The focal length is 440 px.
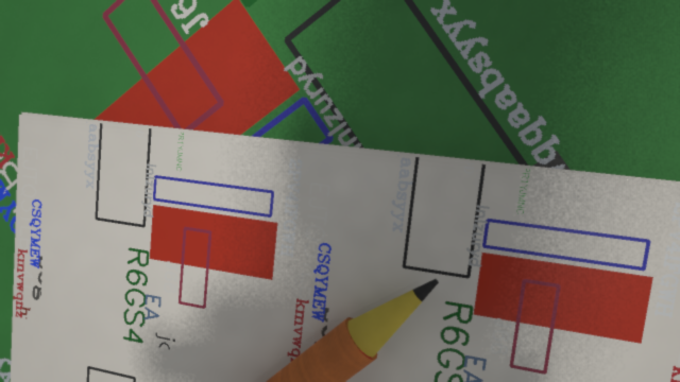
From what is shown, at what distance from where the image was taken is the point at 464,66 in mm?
143

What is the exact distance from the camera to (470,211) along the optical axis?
135 millimetres

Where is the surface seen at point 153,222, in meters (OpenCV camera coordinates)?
(-0.067, 0.011, 0.158)

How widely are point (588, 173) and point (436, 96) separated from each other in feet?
0.168

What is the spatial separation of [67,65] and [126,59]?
2.7cm

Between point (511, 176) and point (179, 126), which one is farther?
point (179, 126)

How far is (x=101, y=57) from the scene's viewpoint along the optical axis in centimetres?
17.1

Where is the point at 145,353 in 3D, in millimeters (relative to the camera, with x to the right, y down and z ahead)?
(-72, 60, 163)

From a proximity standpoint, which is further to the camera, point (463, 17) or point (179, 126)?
point (179, 126)

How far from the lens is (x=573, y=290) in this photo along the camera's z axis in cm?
13.1

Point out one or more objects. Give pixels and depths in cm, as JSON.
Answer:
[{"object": "book", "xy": [324, 249], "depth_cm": 14.6}, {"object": "marker", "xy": [353, 342], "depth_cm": 13.1}]

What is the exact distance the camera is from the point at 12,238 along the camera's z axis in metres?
0.186

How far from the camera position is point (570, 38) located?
0.447 feet

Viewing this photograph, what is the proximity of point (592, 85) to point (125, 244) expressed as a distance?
0.166m

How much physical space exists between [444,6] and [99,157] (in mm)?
131

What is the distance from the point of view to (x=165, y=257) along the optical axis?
0.158 meters

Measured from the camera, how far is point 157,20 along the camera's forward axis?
16.5 cm

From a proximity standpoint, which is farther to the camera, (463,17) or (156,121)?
(156,121)
